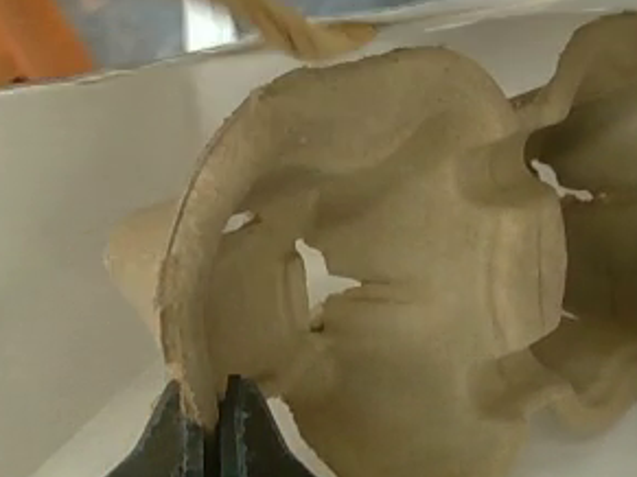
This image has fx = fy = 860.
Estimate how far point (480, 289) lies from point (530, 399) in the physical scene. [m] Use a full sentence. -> Going straight from point (530, 399) to point (480, 289) covers 0.033 m.
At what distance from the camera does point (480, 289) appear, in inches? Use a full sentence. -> From the viewpoint of this photo, point (480, 289) is 7.3 in away.
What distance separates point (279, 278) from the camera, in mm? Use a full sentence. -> Seen from the camera, point (279, 278) lies at a depth of 188 mm.
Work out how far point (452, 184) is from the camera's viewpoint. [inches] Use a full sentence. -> In this image, the depth of point (452, 184) is roughly 7.1 in.
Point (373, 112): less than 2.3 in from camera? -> no
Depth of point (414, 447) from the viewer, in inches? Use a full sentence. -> Seen from the camera, point (414, 447) lies at a depth of 7.6 in.
